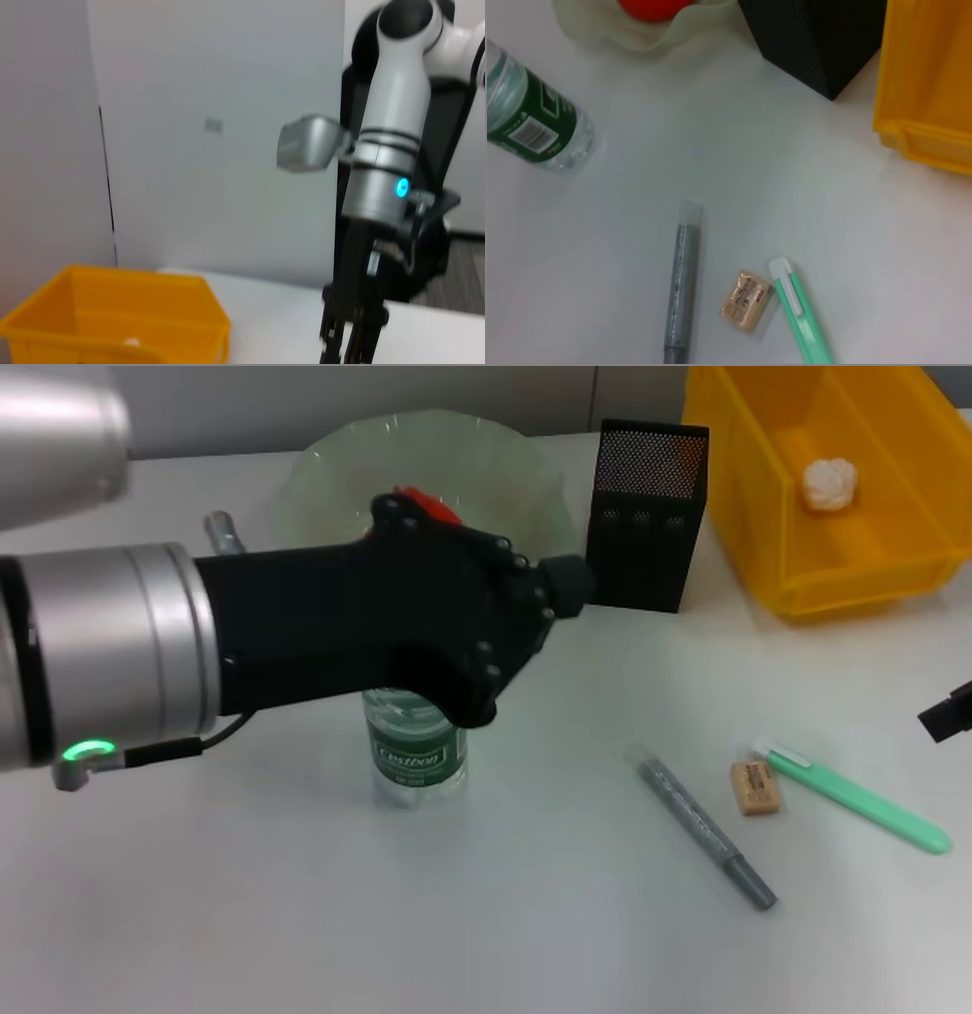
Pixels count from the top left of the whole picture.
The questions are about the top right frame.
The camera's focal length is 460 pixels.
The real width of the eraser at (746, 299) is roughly 2 cm.
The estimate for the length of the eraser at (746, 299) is 3 cm.
